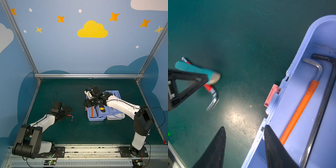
[request] Which way must you shift to be aligned with the black hex key near [326, 93]: left or right?
a) right
b) left
[reply] a) right
[request] Along the line the hand is pointing, how far ahead of the fingertips does the black hex key near [326, 93] lie?
a) 32.7 cm
b) 16.2 cm
c) 8.0 cm
[reply] c) 8.0 cm
[request] Ignoring left-right and up-down, how far ahead of the fingers along the gripper's axis is the orange wrench near [300, 110]?
a) 16.0 cm
b) 7.4 cm
[reply] b) 7.4 cm
[request] Which way is the orange wrench near [300, 110], left or right of the gripper jaws?
a) left
b) right
[reply] b) right
